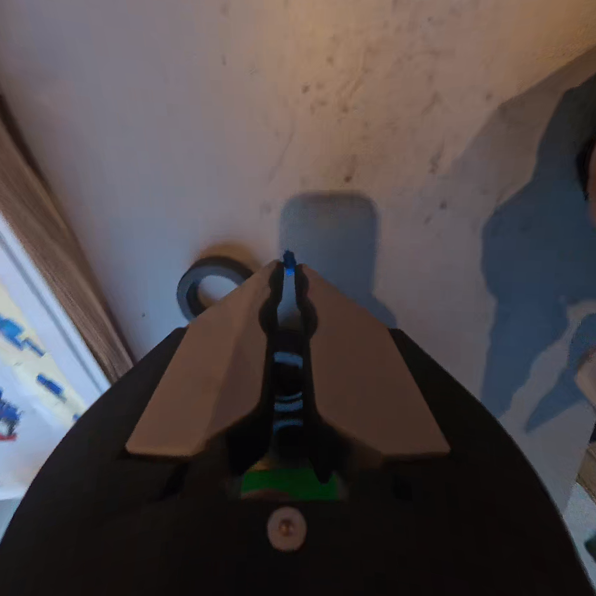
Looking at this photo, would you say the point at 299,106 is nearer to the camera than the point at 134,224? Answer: yep
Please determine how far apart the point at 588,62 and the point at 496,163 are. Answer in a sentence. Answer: A straight line from the point at 588,62 to the point at 496,163 would be 4.5cm long.
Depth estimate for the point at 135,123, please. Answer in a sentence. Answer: From the look of it, the point at 135,123 is 15.0cm from the camera.
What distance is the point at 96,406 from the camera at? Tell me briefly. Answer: The depth at the point at 96,406 is 7.2cm.
